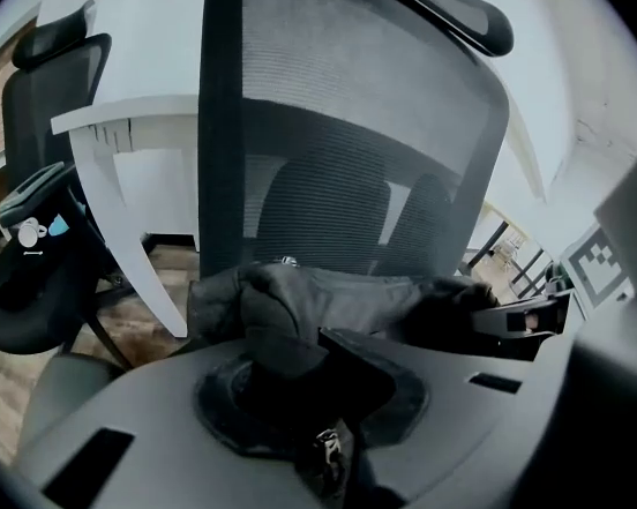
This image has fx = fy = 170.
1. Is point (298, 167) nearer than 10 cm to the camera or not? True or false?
False.
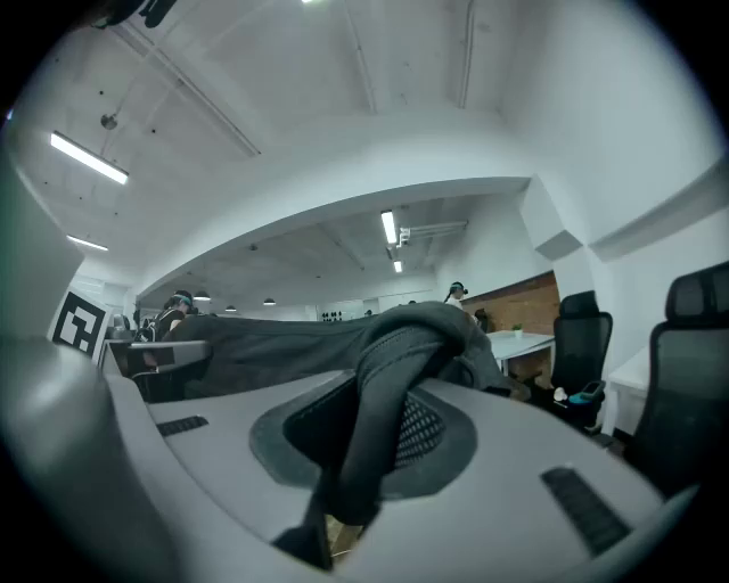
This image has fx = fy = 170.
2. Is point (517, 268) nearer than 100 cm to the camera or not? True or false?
False.
